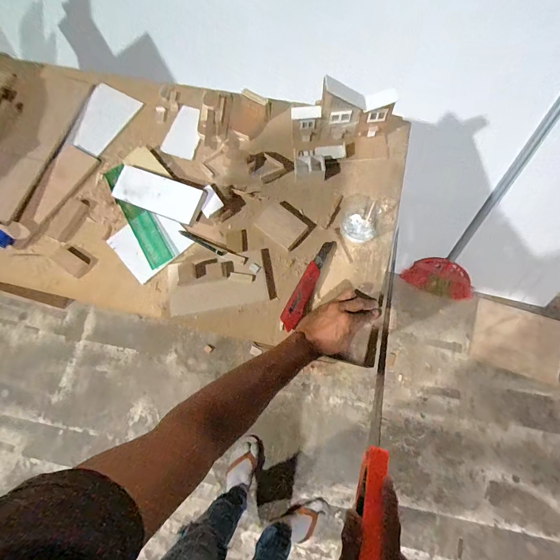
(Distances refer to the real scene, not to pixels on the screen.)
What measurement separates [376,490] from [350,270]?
1.136 ft

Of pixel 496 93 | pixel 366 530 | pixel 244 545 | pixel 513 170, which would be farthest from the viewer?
pixel 244 545

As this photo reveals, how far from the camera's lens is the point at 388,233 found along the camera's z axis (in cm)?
60.2

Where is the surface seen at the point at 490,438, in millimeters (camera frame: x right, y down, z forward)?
(789, 596, 1179)

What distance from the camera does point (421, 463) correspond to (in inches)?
45.62

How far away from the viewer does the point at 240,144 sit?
651 millimetres

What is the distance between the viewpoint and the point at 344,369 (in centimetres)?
122.4

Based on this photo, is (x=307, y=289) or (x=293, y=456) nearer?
(x=307, y=289)

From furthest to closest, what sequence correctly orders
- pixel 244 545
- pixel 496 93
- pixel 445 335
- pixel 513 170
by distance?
1. pixel 445 335
2. pixel 244 545
3. pixel 513 170
4. pixel 496 93

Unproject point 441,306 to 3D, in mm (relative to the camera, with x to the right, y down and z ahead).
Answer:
(665, 108, 1295)

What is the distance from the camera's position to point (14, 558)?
207 mm

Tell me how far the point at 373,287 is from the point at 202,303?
31.1 cm

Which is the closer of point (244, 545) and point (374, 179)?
point (374, 179)

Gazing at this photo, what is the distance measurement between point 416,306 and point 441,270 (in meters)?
0.176

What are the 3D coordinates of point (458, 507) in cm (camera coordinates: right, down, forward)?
(62.9, 80.1, 110.5)

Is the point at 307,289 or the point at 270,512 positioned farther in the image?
the point at 270,512

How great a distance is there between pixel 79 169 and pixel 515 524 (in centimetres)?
165.4

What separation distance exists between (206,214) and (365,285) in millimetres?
322

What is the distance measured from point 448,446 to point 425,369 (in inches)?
11.06

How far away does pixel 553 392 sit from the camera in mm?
1186

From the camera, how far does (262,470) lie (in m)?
1.150

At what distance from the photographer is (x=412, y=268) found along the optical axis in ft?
4.222

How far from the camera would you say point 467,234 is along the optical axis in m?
1.132
